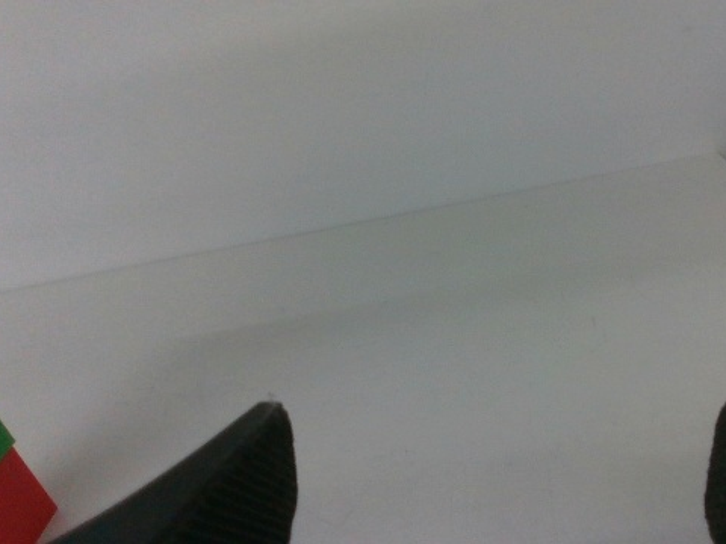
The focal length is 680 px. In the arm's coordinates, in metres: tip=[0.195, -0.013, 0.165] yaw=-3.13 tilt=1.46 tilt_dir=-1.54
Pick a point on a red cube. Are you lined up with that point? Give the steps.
Red cube: pixel (12, 499)
Going straight down, the gripper lands: below the picture
Error right in the picture ≈ -0.267 m
Error up in the picture ≈ 0.166 m
Picture right, in the arm's axes = (cos(yaw), sin(yaw)) = (cos(-3.13), sin(-3.13)) = (-1.000, -0.012)
Picture up, in the arm's axes = (-sin(yaw), cos(yaw)) = (0.012, -1.000)
Move = error right · picture right + error up · picture up = -0.267 · (-1.000, -0.012) + 0.166 · (0.012, -1.000) = (0.269, -0.163) m
Goal = tip + move = (0.195, -0.013) + (0.269, -0.163) = (0.464, -0.176) m
Distance to move = √(0.269² + (-0.163)²) = 0.315 m
Lined up (within 0.02 m)? 0.315 ≥ 0.02, so no
